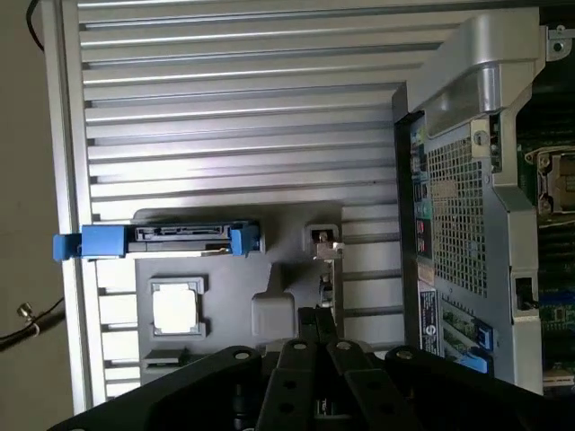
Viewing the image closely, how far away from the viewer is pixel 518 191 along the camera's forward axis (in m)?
0.218

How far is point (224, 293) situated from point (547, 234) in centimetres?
33.6

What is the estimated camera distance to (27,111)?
1.231 metres

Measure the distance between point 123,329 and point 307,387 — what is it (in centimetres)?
35.4

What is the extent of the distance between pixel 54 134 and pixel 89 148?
0.038m

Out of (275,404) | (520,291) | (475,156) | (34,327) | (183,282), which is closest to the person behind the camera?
(275,404)

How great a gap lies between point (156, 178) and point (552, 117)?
1.347ft

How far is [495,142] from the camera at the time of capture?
22.2 cm

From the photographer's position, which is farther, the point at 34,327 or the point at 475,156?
the point at 34,327

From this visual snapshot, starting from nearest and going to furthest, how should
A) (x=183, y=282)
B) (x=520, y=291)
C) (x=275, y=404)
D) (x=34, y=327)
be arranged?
(x=275, y=404) → (x=520, y=291) → (x=183, y=282) → (x=34, y=327)

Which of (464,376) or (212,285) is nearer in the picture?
(464,376)

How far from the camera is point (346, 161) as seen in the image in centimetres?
37.4

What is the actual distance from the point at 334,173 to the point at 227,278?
157 mm

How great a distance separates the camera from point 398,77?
371 mm

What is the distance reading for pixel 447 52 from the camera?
0.781ft

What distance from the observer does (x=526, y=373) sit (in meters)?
0.209

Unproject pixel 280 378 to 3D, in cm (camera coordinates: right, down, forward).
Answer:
(-0.2, 4.0, 8.9)

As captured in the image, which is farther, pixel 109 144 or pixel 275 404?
pixel 109 144

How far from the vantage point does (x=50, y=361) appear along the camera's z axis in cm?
123.3

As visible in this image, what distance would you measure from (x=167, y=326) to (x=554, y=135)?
17.21 inches

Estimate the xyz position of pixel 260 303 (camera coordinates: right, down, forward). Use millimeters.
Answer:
(-17, 55, 231)

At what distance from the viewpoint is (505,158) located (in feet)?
0.726

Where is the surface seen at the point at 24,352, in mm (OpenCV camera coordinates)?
(-926, 470, 1235)
